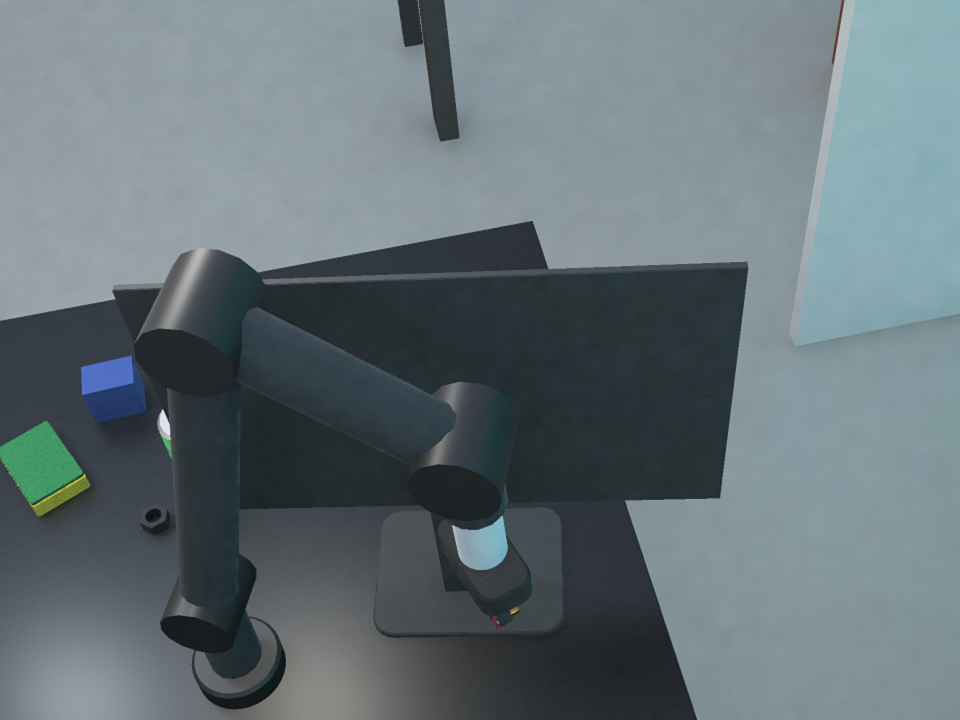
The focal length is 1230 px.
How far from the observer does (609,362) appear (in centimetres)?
115.9

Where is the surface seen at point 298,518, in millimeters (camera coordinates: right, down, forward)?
(-225, 197, 1526)

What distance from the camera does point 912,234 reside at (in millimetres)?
2330

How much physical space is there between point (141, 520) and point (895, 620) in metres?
1.290

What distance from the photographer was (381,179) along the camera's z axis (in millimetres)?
2963

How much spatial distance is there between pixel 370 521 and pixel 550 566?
0.233m

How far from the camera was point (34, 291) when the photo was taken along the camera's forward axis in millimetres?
2798

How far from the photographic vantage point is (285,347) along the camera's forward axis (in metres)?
0.924

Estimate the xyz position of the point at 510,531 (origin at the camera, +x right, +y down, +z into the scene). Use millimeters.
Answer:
(37, 206, 1478)

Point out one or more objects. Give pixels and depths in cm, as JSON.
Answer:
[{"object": "monitor", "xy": [572, 377], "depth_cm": 117.7}, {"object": "block", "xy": [113, 389], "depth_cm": 161.5}]

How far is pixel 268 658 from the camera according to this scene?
53.66 inches

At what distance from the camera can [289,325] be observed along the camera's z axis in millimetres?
941

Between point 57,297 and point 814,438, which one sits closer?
point 814,438

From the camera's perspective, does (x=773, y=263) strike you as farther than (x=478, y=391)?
Yes

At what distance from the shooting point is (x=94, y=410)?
5.362 feet

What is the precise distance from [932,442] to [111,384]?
5.012 feet

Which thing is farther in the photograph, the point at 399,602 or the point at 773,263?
the point at 773,263

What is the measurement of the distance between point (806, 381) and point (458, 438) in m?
1.639
